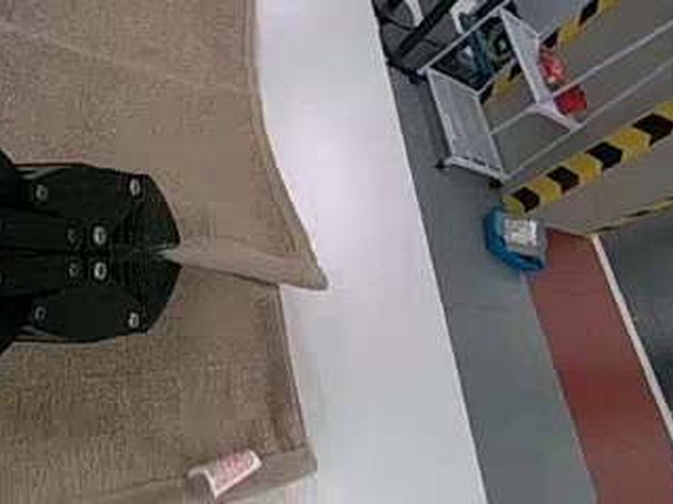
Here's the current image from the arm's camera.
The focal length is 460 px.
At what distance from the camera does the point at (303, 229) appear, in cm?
34.5 cm.
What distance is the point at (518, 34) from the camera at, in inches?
75.1 in.
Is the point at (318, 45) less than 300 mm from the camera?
No.
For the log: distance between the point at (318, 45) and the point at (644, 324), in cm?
290.4 cm.
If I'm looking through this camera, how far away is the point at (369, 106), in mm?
476 mm.
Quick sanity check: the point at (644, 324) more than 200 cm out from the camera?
Yes.
